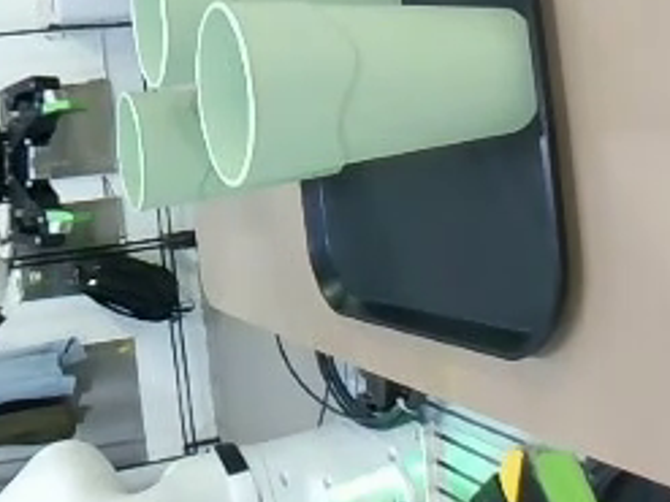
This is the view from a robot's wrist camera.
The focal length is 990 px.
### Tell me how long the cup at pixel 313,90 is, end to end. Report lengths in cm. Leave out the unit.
17.0

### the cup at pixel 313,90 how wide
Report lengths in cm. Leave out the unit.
7.1

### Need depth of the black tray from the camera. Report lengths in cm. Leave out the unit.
61.1

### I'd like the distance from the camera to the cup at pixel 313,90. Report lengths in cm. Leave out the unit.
42.8

